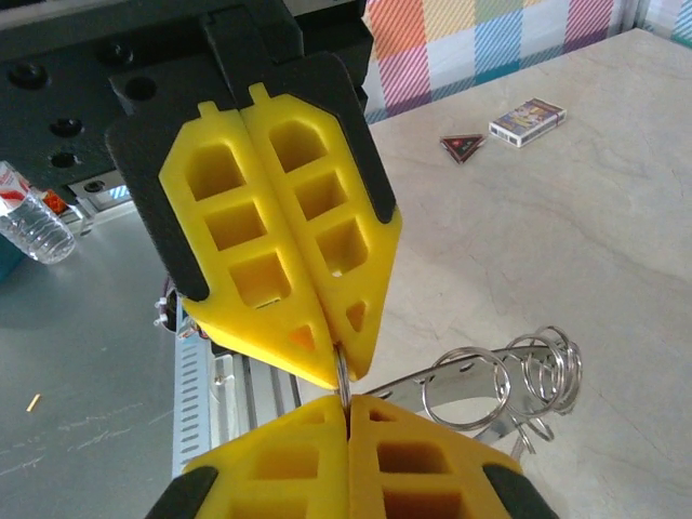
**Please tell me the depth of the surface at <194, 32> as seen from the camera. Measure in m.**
The surface at <194, 32> is at a depth of 0.090 m.

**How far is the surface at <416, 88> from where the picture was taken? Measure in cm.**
From the viewpoint of this photo, the surface at <416, 88> is 76.3 cm away.

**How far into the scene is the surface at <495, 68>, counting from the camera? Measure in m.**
The surface at <495, 68> lies at roughly 0.777 m from the camera.

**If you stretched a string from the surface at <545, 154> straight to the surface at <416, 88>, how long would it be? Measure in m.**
The estimated distance from the surface at <416, 88> to the surface at <545, 154> is 0.289 m.

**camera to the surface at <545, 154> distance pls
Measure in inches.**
In this image, the depth of the surface at <545, 154> is roughly 22.6 in.

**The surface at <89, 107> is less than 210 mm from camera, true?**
Yes.

